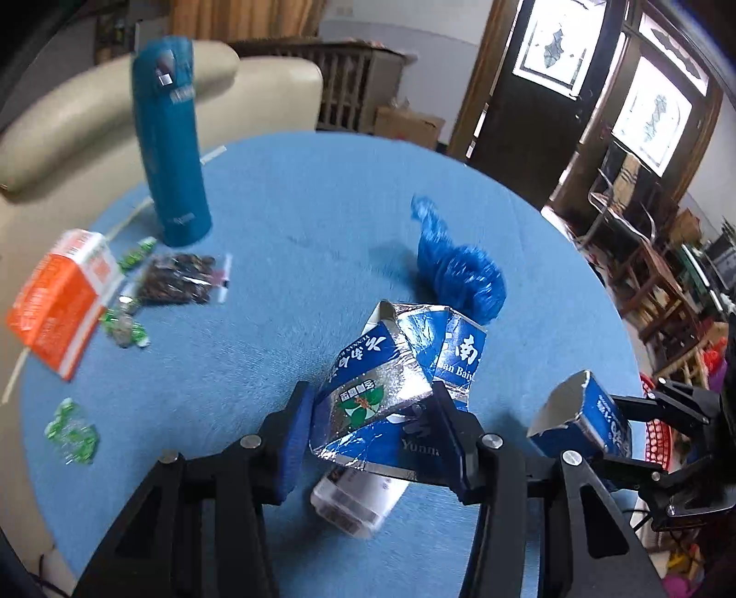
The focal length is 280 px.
distant one of the crumpled blue plastic bag at (460, 270), point (210, 260) = Point (210, 260)
the upright teal insulated bottle at (169, 137) depth from viewpoint = 168 millimeters
farther from lens, point (378, 219) or point (398, 94) = Point (398, 94)
point (577, 244) to the crumpled blue plastic bag at (460, 270) dist = 2125 millimeters
